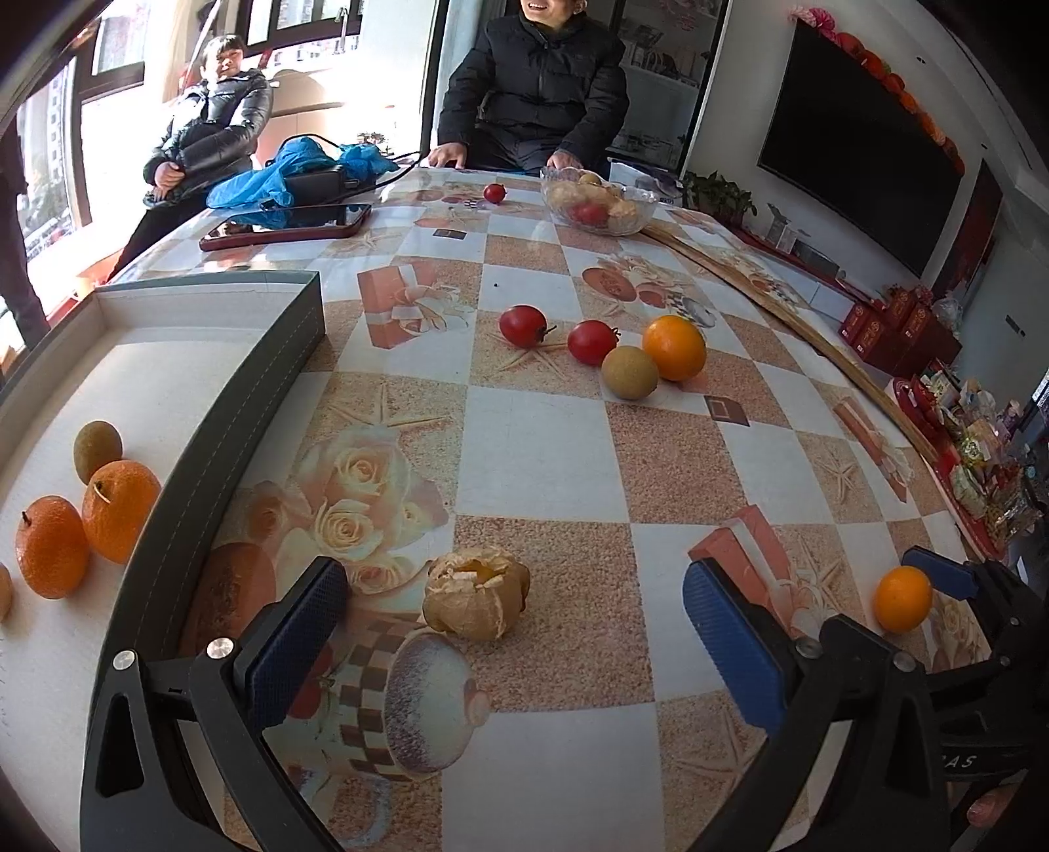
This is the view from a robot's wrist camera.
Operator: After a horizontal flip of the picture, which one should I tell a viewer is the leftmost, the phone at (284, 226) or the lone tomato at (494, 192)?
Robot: the lone tomato
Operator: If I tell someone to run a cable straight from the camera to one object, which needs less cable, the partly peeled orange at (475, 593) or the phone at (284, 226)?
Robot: the partly peeled orange
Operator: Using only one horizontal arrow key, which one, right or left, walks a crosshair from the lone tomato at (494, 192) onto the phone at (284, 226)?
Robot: left
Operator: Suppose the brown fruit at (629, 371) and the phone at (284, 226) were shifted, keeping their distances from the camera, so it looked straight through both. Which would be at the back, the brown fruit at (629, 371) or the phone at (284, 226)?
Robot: the phone
